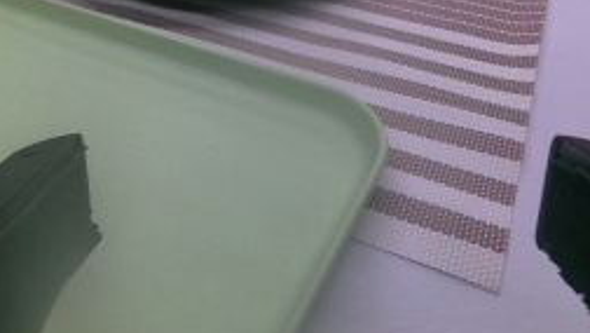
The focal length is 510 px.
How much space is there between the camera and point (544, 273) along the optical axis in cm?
16.5

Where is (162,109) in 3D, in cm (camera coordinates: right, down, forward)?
(-5.6, -2.4, 21.1)

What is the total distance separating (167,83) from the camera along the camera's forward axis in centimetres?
22.3

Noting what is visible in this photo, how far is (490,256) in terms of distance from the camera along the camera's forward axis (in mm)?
169

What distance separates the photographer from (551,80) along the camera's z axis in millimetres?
237

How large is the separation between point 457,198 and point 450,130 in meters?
0.037

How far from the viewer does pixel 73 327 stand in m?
0.145

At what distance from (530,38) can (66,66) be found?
230mm

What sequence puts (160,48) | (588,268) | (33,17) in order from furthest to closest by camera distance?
(33,17) → (160,48) → (588,268)

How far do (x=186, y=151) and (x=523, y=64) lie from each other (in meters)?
0.165

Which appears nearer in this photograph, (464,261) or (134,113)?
(464,261)

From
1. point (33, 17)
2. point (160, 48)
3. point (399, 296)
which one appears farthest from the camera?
point (33, 17)

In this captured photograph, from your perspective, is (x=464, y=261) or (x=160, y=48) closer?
(x=464, y=261)

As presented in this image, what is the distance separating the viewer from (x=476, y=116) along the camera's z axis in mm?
217

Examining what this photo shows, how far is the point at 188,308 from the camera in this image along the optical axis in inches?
5.93

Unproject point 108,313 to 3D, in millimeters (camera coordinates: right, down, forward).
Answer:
(-54, 42, 149)

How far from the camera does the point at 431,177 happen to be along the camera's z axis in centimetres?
19.2

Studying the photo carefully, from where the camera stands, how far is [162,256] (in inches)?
6.39

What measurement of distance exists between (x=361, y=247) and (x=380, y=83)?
90 mm

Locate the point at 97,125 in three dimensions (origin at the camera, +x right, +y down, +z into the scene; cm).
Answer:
(-8.1, -1.7, 20.3)

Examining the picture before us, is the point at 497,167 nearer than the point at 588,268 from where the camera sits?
No

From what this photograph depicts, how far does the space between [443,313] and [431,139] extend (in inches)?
2.94

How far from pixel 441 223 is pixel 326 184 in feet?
0.134
